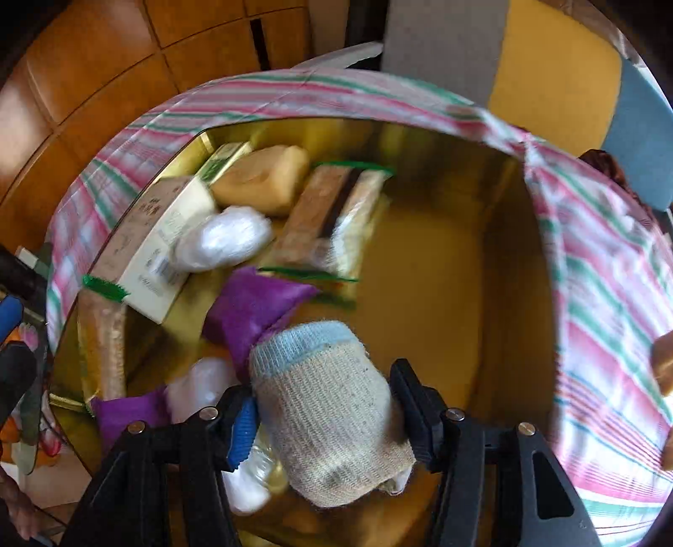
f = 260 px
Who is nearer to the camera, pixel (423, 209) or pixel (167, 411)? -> Pixel (167, 411).
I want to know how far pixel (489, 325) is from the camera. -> 13.8 cm.
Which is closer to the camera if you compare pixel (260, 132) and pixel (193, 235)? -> Pixel (193, 235).
